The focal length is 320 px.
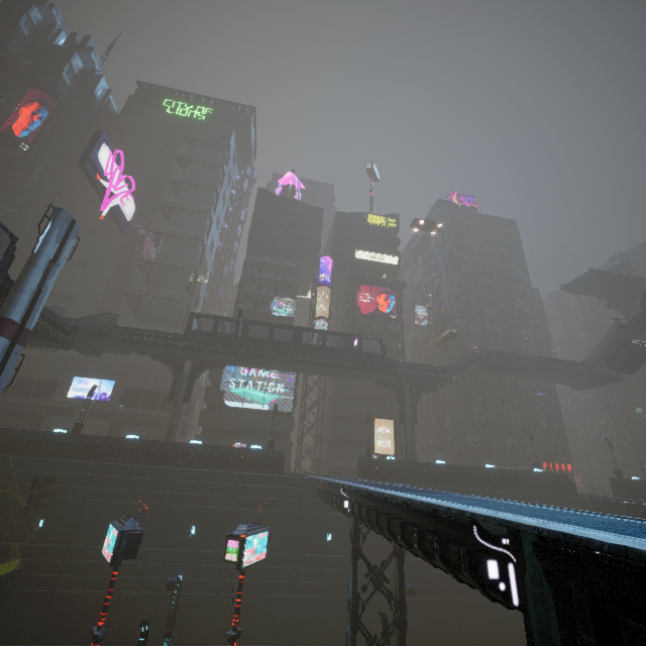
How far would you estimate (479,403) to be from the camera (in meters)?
49.0

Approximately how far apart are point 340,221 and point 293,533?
46887 millimetres

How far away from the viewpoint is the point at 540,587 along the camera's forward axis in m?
6.43

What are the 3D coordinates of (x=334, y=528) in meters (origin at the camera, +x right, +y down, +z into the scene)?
(1.05, 18.56, 29.19)

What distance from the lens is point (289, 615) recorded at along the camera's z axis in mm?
26203

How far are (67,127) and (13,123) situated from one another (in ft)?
25.9

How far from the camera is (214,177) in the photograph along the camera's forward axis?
62.7m

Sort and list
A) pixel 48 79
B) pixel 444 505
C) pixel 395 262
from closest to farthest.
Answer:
1. pixel 444 505
2. pixel 395 262
3. pixel 48 79

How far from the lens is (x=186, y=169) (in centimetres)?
6206

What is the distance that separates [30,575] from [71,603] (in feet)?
12.1

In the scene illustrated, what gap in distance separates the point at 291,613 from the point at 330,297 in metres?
37.2

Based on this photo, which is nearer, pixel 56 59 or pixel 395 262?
pixel 395 262

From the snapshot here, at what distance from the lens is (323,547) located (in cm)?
2845

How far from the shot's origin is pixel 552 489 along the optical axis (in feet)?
114

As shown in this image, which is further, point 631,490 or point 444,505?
point 631,490

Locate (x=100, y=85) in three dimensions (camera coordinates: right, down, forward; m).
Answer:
(-45.99, -49.12, 66.75)

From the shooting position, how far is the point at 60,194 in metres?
58.5

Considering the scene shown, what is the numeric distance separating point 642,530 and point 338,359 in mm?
30904

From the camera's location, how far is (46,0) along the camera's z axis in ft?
235

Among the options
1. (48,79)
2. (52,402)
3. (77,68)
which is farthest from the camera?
(77,68)

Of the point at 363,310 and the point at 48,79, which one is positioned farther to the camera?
the point at 48,79

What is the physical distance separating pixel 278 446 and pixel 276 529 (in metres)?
12.7

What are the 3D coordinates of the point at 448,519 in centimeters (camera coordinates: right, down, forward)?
(325, 508, 835)
